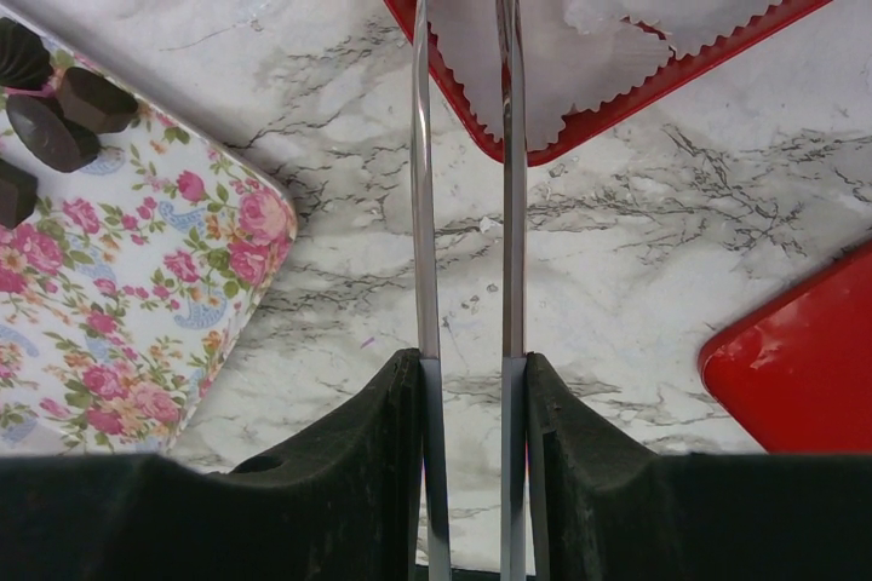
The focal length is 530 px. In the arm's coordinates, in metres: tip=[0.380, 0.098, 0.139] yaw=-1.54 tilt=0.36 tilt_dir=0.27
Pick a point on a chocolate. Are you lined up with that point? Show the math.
Chocolate: pixel (58, 139)
Going straight down, the gripper lands at: (507, 204)
Error right in the image ≈ -0.199 m
Error up in the image ≈ 0.037 m
Image right, in the arm's axes = (cos(yaw), sin(yaw)) = (cos(-1.54), sin(-1.54)) = (0.031, -1.000)
Image up, in the arm's axes = (-sin(yaw), cos(yaw)) = (1.000, 0.031)
Move = error right × image right + error up × image up = -0.199 × (0.031, -1.000) + 0.037 × (1.000, 0.031) = (0.031, 0.200) m
Target = tip + move = (0.380, 0.098) + (0.031, 0.200) = (0.411, 0.298) m
Distance to move = √(0.031² + 0.200²) = 0.202 m
Lined up (within 0.02 m)? 0.202 ≥ 0.02, so no
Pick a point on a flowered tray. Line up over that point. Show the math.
Flowered tray: pixel (126, 279)
Going straight down, the gripper lands at: (507, 204)
Error right in the image ≈ -0.215 m
Error up in the image ≈ -0.045 m
Image right, in the arm's axes = (cos(yaw), sin(yaw)) = (cos(-1.54), sin(-1.54)) = (0.031, -1.000)
Image up, in the arm's axes = (-sin(yaw), cos(yaw)) = (1.000, 0.031)
Move = error right × image right + error up × image up = -0.215 × (0.031, -1.000) + (-0.045) × (1.000, 0.031) = (-0.052, 0.214) m
Target = tip + move = (0.380, 0.098) + (-0.052, 0.214) = (0.328, 0.312) m
Distance to move = √((-0.052)² + 0.214²) = 0.220 m
Lined up before moving (within 0.02 m)? 0.220 ≥ 0.02, so no
